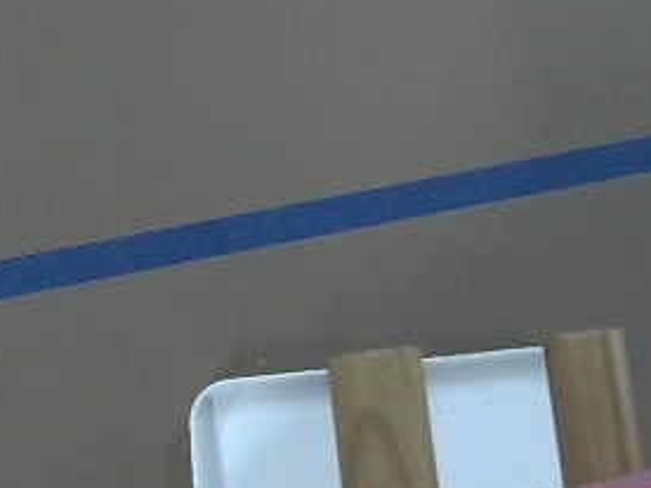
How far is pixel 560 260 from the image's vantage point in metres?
0.308

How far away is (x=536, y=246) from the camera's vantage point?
1.010 ft

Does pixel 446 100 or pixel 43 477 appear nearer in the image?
pixel 43 477

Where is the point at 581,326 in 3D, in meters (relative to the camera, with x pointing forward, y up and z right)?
(0.307, -0.023, 0.071)

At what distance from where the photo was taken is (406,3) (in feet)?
1.022

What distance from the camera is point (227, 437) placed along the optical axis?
11.40 inches

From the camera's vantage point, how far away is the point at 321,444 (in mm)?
293

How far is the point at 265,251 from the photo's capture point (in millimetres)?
299

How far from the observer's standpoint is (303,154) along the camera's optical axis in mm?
303

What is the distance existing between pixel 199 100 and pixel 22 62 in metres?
0.049

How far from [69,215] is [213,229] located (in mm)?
38

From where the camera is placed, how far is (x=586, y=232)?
1.017 ft

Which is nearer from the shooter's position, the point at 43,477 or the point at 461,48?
the point at 43,477

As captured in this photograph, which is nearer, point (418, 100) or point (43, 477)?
point (43, 477)

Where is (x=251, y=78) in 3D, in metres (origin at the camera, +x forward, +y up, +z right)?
(0.304, 0.046, -0.021)

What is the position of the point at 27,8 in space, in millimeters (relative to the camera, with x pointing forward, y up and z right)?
(299, 65, -82)

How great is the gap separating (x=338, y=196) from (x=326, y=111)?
2.4 centimetres

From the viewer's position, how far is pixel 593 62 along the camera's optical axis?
316mm

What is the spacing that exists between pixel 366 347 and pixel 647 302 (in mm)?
81

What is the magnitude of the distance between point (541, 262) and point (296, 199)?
0.071 meters

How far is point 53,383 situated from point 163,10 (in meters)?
0.105
